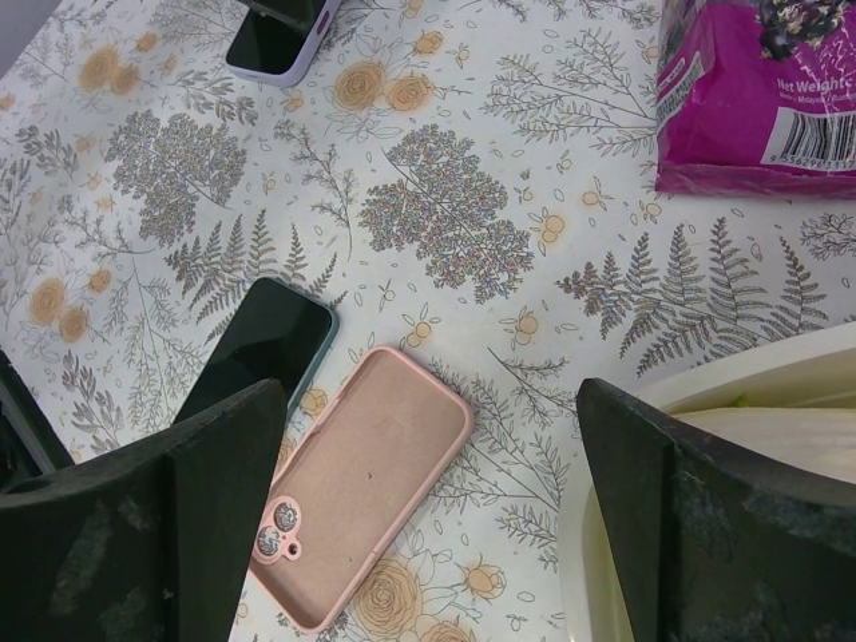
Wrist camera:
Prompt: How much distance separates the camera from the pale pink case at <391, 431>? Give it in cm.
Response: 29.4 centimetres.

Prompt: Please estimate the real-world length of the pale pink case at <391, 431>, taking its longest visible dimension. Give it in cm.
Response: 15.1 centimetres or so.

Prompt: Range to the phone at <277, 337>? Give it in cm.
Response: Maybe 32.8 centimetres.

